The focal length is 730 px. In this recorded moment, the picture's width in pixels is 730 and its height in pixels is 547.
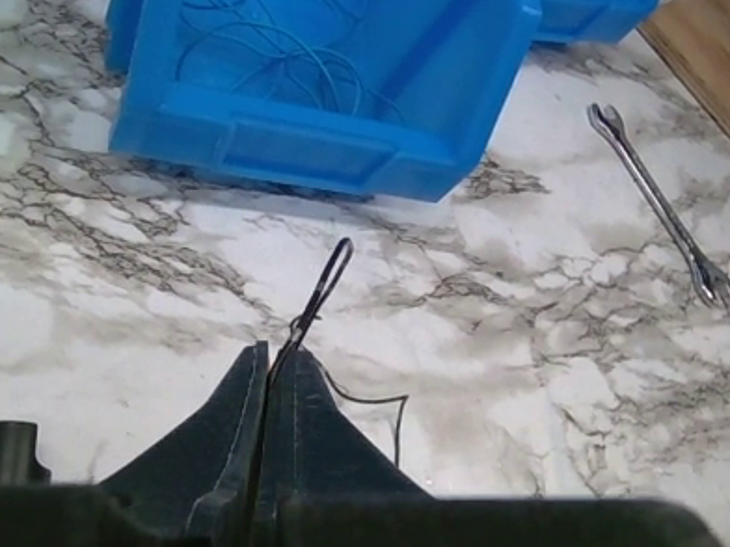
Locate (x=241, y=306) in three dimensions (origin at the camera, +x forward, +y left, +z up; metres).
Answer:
(0.300, 0.052, -0.014)

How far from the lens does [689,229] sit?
0.481m

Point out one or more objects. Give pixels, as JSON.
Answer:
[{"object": "thin dark cable", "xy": [323, 287]}]

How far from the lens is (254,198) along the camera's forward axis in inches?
12.88

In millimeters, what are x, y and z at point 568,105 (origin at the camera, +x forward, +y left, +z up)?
(477, -130, 108)

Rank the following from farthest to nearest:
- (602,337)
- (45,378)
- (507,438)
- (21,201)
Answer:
(602,337) > (507,438) > (21,201) > (45,378)

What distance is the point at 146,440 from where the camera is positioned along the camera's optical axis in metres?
0.258

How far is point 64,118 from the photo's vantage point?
11.71 inches

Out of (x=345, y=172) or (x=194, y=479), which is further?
(x=345, y=172)

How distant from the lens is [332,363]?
12.18 inches

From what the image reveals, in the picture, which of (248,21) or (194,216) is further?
(248,21)

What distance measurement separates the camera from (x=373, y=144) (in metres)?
0.299

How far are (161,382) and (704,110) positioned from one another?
46.7cm

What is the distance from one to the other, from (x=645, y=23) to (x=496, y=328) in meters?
0.325

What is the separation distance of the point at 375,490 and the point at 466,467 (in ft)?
0.829

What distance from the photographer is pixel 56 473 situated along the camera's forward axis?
238 mm

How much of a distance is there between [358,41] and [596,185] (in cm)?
17.1

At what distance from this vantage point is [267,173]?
30.3cm
